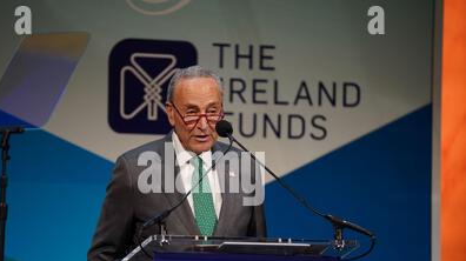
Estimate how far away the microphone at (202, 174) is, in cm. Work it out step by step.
Opposite edges: (196, 153), (141, 231)
Real span across the line of sight: about 30.7 cm
Span in pixels = sqrt((196 - 141)^2 + (231 - 153)^2) = 95 px
Focal length: about 1890 px
Distance = focal length * real span / span in pixels = 1890 * 30.7 / 95 = 610.8 cm
